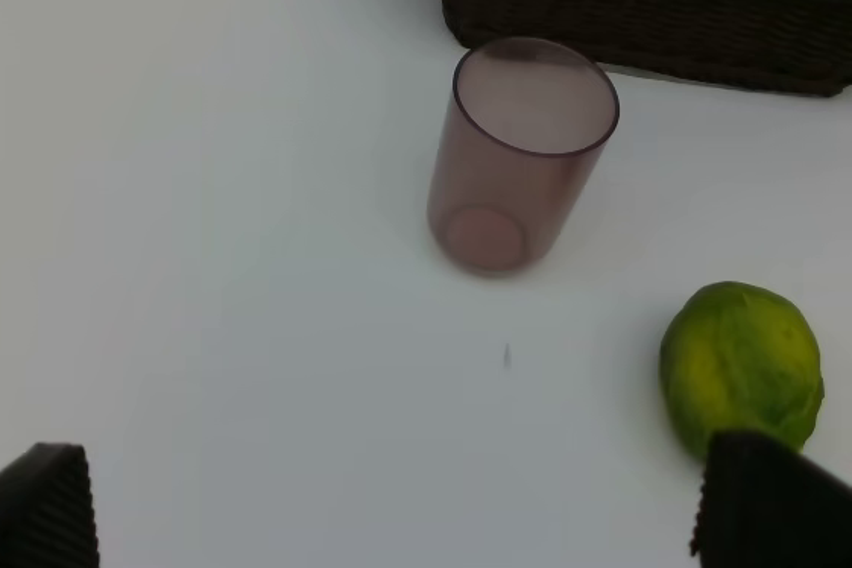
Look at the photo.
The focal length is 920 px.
(1) In a horizontally mirrored copy of this shot, the green fruit @ (738,351) sits on which side of the mauve cup, left or right?
Solution: left
(2) If this photo were rotated a quarter turn clockwise, which part would the green fruit @ (738,351) end up in, top or bottom?
Solution: bottom
(3) If the items were listed from top to bottom as they appear in the image, would the mauve cup come after the green fruit @ (738,351)?
Solution: no
(4) From the wrist camera's view, on which side of the gripper, right or left, could another object sit while sharing the mauve cup's side?
Solution: right
